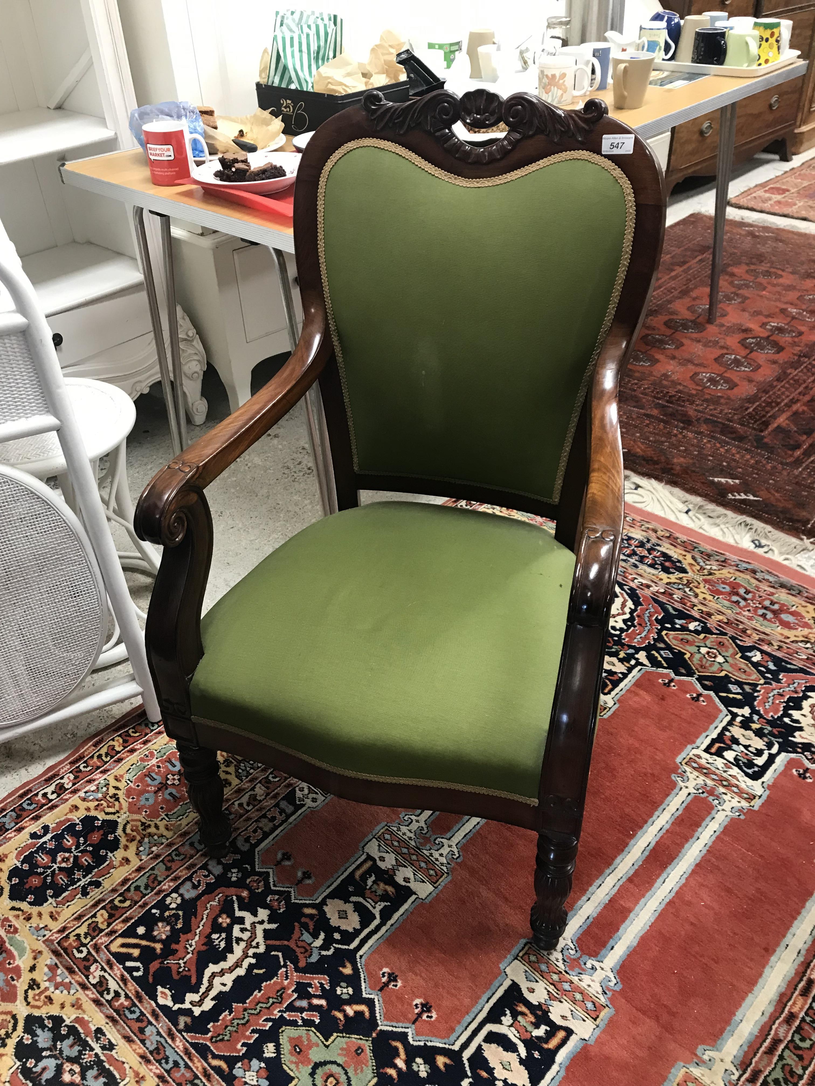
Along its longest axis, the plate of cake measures 0.2 meters.
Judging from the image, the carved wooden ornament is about 0.3 meters long.
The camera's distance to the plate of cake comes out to 2.4 meters.
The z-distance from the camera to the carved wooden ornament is 1.9 meters.
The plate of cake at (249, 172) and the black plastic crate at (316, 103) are 0.3 meters apart.
